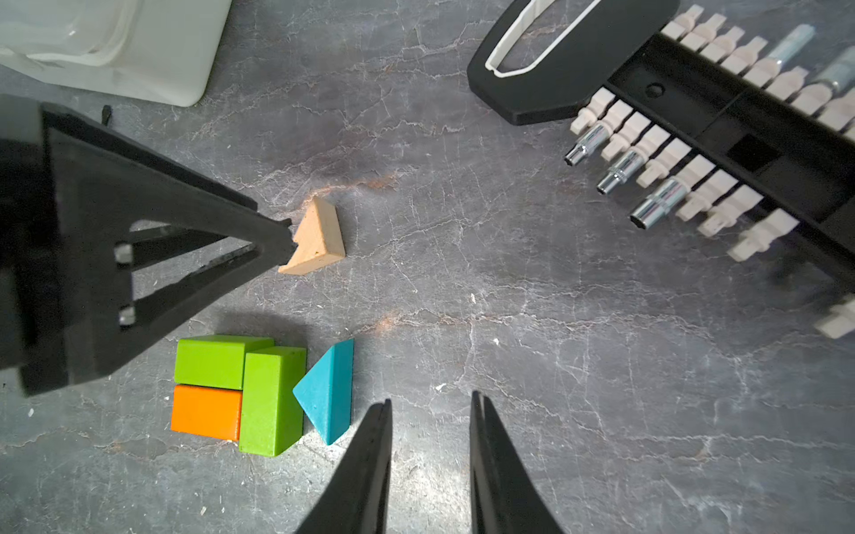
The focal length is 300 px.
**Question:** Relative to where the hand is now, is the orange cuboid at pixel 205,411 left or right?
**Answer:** left

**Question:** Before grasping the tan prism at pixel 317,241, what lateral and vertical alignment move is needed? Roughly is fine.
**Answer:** left 8 cm; up 0 cm

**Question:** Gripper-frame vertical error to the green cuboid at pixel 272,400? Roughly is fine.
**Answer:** down 8 cm

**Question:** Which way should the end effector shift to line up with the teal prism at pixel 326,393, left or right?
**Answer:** left

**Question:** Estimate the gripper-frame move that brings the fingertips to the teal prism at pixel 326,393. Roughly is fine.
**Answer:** left 7 cm; down 7 cm; forward 8 cm

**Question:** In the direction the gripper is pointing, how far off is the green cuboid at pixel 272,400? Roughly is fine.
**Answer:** 8 cm

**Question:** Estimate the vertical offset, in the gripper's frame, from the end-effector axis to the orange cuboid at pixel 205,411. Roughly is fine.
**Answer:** down 10 cm

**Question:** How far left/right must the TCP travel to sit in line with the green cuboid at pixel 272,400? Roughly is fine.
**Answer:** left 11 cm

